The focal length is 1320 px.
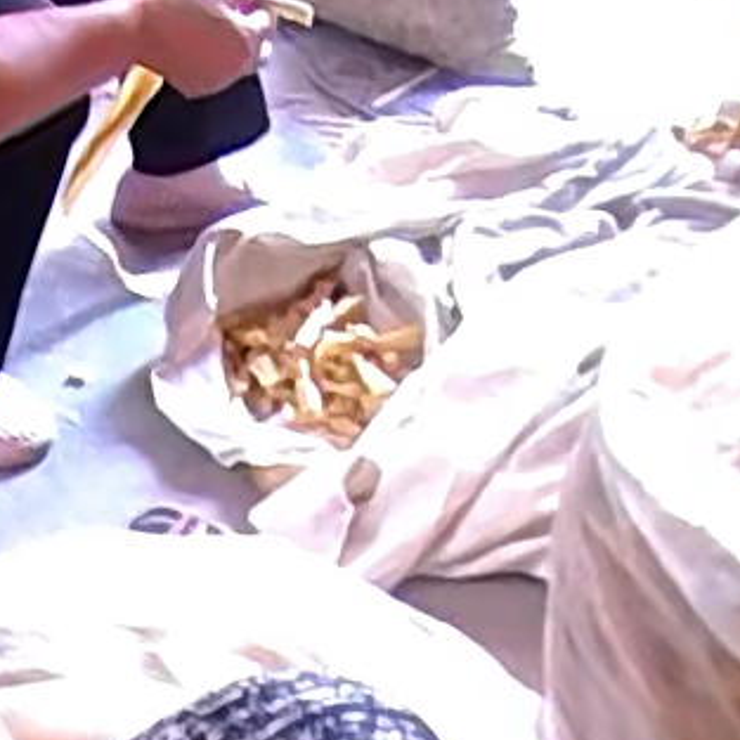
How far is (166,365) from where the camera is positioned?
3.632ft

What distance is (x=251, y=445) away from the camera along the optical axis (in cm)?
105.8

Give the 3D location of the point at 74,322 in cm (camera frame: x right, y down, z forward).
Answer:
(-29.2, -4.7, 128.5)

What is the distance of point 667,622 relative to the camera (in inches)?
17.91

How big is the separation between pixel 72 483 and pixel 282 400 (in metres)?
0.185

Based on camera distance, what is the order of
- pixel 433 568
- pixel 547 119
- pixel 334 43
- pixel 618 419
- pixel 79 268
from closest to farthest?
pixel 618 419
pixel 433 568
pixel 79 268
pixel 547 119
pixel 334 43

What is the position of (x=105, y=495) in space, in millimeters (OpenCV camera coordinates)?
(-211, 100, 1042)

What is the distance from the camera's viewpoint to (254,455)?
1.053 meters

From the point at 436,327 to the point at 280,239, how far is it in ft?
0.546

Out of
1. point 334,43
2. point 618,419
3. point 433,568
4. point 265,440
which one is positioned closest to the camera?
point 618,419

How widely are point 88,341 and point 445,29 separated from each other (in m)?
0.617

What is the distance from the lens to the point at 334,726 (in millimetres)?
360

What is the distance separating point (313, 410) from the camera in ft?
3.528

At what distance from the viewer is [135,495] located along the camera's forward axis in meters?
1.034

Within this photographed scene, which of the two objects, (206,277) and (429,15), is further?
(429,15)

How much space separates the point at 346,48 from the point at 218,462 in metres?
0.869

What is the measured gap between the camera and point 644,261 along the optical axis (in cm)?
114.3

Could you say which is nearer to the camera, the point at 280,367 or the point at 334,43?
the point at 280,367

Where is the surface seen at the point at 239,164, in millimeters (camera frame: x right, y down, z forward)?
(-131, -208, 1318)

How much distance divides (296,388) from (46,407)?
226mm

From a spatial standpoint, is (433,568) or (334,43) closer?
(433,568)

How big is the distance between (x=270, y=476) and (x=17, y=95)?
14.94 inches

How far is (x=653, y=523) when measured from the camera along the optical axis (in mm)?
406
